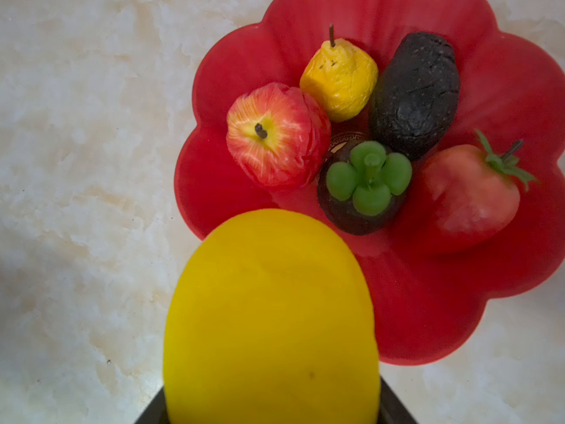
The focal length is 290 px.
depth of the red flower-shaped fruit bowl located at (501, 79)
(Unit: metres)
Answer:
About 0.204 metres.
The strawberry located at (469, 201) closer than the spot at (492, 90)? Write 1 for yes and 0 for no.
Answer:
1
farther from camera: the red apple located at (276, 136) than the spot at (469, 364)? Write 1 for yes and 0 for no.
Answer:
0
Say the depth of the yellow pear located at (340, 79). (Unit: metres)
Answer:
Depth: 0.204 metres.
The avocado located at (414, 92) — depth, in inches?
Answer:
Looks like 7.6 inches.
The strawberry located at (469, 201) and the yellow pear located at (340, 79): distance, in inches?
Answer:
Looks like 4.3 inches.
